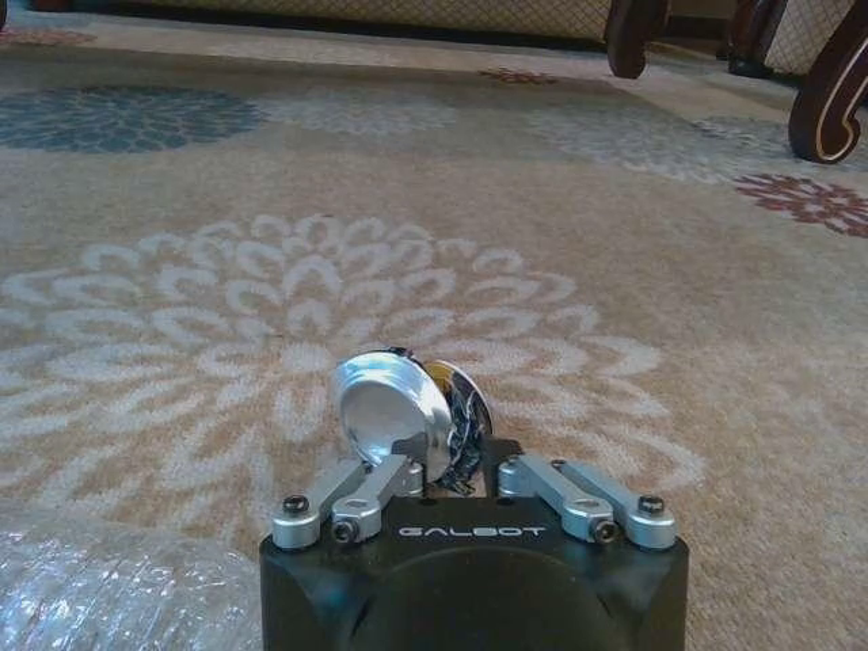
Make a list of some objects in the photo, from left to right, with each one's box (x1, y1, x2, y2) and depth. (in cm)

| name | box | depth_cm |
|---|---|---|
| dark wooden furniture | [31, 0, 669, 79] | 132.9 |
| dark wooden furniture | [728, 0, 868, 164] | 79.3 |

